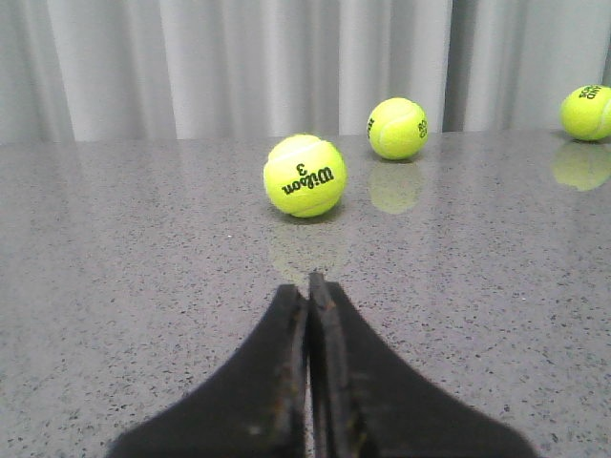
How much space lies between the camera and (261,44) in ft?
2.024

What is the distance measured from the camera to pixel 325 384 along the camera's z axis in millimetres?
87

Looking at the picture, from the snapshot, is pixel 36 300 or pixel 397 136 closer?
pixel 36 300

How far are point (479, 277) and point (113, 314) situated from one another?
22.8cm

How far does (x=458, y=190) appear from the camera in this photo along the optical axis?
0.441m

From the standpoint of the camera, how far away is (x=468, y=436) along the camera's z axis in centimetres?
5.7

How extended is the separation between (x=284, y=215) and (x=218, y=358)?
18.2 centimetres

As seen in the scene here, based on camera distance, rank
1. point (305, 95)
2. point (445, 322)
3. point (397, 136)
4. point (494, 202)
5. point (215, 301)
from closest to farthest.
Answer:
point (445, 322) < point (215, 301) < point (494, 202) < point (397, 136) < point (305, 95)

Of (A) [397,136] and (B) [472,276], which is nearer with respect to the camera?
(B) [472,276]

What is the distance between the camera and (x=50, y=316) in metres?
0.284

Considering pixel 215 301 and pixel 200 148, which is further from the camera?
pixel 200 148

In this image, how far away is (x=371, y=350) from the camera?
81 millimetres

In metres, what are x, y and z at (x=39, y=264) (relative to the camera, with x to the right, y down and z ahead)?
(-0.195, 0.042, 0.345)

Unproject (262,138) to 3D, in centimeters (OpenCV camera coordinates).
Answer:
(-6.2, -9.7, 66.0)

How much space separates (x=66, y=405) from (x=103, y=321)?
0.065m

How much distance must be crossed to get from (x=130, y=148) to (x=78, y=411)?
488mm

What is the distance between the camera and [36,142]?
699mm

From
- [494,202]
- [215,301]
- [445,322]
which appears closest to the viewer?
[445,322]

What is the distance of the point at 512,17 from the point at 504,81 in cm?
8.2

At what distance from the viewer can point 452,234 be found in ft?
1.168

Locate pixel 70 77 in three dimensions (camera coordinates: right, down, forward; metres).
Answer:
(-0.314, -0.173, 0.627)

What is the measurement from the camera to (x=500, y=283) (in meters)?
0.291

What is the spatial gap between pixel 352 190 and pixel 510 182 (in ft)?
0.493
